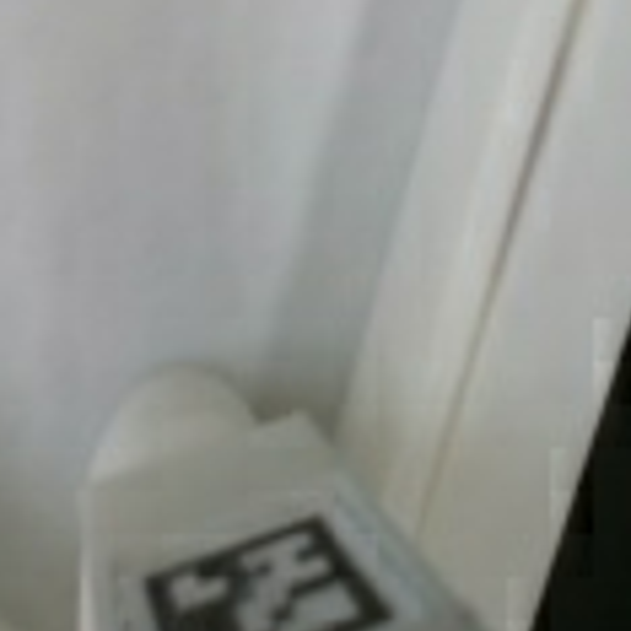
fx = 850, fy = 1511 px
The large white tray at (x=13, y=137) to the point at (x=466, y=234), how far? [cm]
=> 7.0 cm
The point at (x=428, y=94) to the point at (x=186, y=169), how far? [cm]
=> 4.2 cm
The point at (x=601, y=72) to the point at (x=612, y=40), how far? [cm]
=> 0.3 cm
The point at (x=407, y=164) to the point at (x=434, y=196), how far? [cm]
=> 1.1 cm
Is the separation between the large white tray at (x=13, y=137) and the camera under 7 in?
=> Yes
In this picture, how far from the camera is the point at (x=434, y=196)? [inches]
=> 5.4 in
